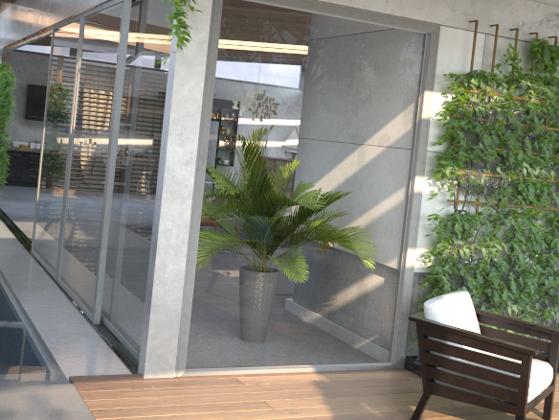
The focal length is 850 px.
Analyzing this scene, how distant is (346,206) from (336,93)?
32.8 inches

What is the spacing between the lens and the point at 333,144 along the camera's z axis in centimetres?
614

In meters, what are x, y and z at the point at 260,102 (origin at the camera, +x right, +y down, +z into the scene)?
(-0.13, -0.75, 5.88)

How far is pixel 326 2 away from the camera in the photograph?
5.94m

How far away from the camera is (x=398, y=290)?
6.51 meters

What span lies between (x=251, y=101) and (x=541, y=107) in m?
2.41

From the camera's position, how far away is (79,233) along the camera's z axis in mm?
7994

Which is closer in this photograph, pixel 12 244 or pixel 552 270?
pixel 552 270

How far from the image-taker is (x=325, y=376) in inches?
242

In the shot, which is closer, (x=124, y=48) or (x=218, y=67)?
(x=218, y=67)

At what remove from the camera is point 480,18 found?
6.46 metres

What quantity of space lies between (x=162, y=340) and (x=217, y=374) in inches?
19.0

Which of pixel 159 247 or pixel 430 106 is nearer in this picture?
pixel 159 247

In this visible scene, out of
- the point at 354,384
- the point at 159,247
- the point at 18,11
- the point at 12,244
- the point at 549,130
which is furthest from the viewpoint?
the point at 18,11

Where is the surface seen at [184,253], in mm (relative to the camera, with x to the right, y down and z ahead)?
(-629, 287, 5731)

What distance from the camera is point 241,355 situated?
6047 mm

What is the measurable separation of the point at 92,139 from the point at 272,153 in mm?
2466

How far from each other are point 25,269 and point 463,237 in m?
5.12

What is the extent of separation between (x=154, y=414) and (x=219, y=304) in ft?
3.56

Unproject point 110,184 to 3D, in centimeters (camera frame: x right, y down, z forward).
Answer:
(-138, -21, 709)

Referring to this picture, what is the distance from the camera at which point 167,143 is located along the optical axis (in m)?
5.60

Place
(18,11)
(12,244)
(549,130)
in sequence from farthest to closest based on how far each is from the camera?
(18,11), (12,244), (549,130)

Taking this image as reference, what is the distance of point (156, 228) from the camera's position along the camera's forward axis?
5.69 m
